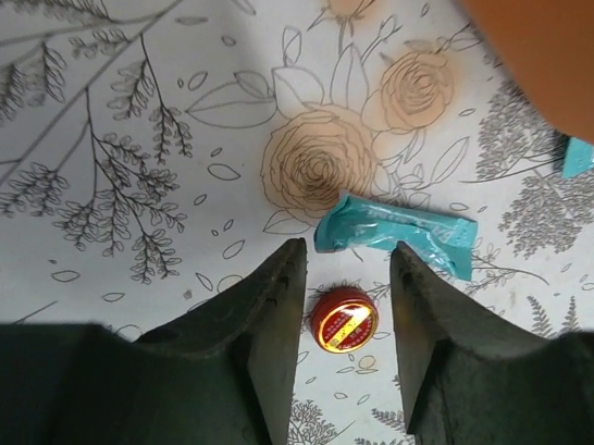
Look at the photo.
What is the camera-frame offset (left/right, up/down, forward/back) of the small red tin near (345, 317) relative to the torn blue packet near (364, 222)?
Answer:
Left 0.3 inches / down 1.4 inches / forward 0.4 inches
Fingers open to 2 inches. Is the small red tin near (345, 317) too wide for them? Write 1 for yes and 0 for no.
Answer:
0
